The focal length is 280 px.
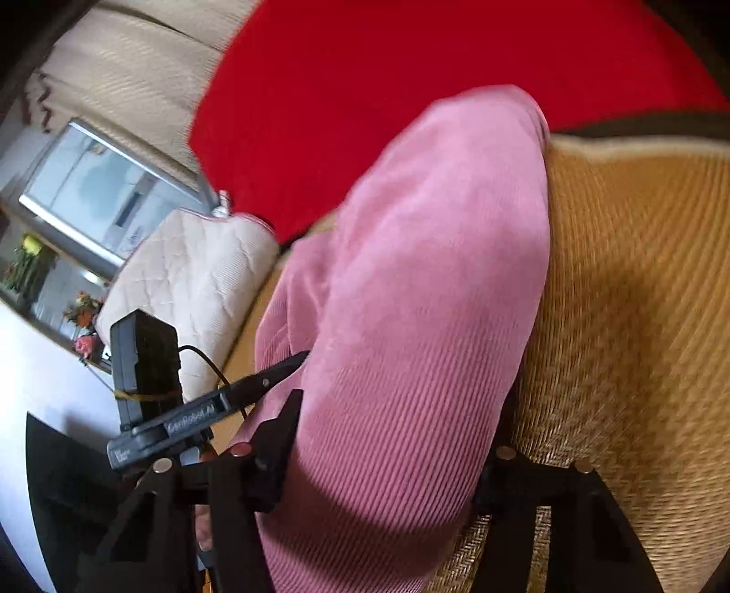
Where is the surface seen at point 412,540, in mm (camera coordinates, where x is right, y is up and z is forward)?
(13, -65, 62)

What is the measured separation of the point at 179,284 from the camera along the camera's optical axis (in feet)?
2.102

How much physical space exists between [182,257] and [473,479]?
2.818ft

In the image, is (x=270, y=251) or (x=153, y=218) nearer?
(x=270, y=251)

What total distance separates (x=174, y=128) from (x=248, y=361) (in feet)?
3.202

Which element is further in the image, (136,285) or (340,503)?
(136,285)

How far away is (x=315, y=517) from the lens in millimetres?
67

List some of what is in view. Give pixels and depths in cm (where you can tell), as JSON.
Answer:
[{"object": "mat", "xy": [638, 274]}, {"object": "white quilted cushion", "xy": [196, 265], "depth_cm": 65.1}]

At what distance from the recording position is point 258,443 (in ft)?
0.263

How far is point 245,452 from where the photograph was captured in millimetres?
73

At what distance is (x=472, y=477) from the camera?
0.070 metres

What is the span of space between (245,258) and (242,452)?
459mm

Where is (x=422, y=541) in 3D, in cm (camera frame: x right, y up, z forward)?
(1.6, -6.7, 6.2)

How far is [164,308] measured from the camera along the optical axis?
623mm

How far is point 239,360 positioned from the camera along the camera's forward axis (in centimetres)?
44.3

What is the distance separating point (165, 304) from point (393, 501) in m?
0.807

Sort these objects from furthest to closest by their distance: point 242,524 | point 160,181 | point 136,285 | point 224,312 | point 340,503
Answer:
point 160,181 → point 136,285 → point 224,312 → point 340,503 → point 242,524

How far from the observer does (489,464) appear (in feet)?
0.240
